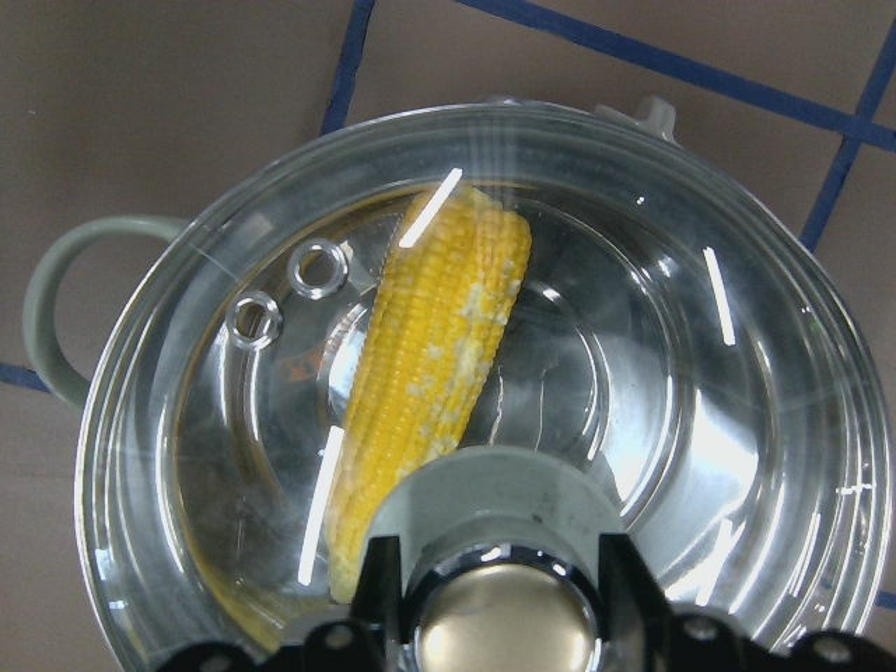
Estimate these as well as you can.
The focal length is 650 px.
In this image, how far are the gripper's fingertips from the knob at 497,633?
~0.023 m.
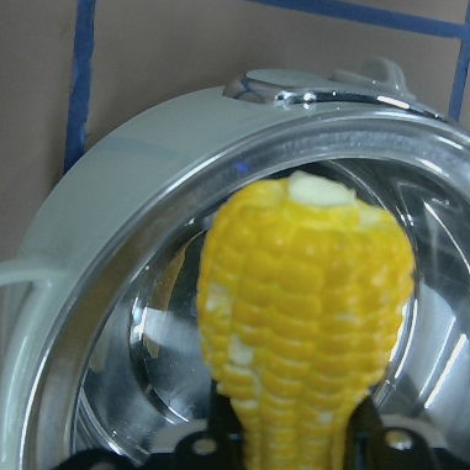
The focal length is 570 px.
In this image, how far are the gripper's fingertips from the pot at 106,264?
~0.066 m.
